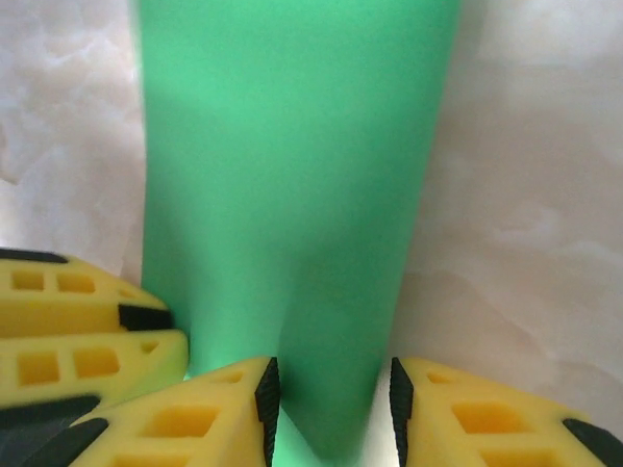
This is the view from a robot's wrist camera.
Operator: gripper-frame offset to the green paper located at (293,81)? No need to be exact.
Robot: 10 millimeters to the left, 61 millimeters up and 30 millimeters forward, gripper frame.
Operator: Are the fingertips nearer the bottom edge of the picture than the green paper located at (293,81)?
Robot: Yes.
